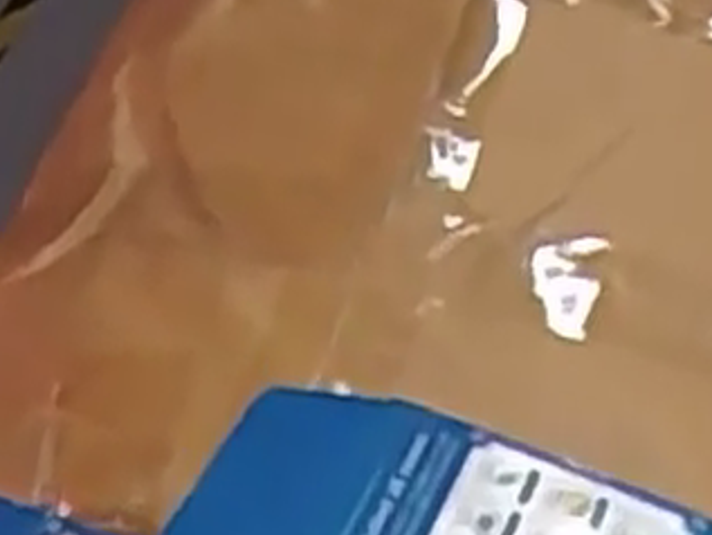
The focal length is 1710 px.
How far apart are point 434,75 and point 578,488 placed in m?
0.224

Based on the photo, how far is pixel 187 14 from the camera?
0.719 m

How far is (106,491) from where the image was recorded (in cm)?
56.7

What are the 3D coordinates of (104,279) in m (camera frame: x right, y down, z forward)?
(-0.093, 0.005, 0.633)

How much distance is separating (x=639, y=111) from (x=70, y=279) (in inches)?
9.24

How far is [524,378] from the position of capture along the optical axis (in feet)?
1.955

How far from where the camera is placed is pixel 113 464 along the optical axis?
0.572m

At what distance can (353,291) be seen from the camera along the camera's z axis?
608 mm

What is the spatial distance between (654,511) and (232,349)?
17.1 centimetres

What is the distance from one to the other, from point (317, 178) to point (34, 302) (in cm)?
11.6

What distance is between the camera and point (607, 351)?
61.0 cm

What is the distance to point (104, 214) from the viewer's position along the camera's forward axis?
2.136 feet

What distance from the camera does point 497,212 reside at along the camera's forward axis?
63.6 cm

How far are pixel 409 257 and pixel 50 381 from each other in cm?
13.5

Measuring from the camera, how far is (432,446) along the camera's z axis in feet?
1.648

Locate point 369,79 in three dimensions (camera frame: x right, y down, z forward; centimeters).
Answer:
(0.5, -7.4, 67.4)

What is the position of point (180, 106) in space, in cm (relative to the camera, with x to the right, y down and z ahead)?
(-7.2, -6.6, 70.2)
